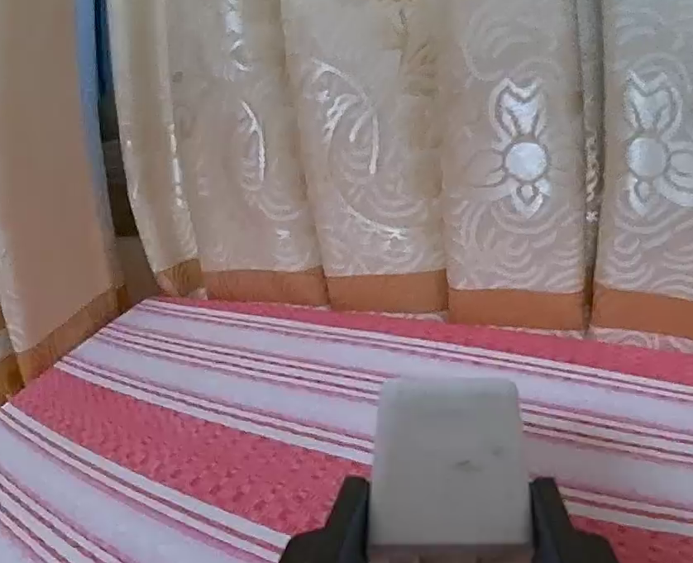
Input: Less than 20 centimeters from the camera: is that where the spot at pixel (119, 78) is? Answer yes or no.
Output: No.
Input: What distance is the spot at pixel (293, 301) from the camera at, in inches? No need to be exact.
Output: 16 inches.
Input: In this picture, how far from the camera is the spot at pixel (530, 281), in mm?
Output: 309 millimeters.
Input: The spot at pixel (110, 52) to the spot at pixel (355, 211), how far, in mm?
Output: 289 millimeters.
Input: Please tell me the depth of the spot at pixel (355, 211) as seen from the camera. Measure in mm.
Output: 350 millimeters.
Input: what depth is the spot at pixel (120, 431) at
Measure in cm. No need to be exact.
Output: 28 centimeters.
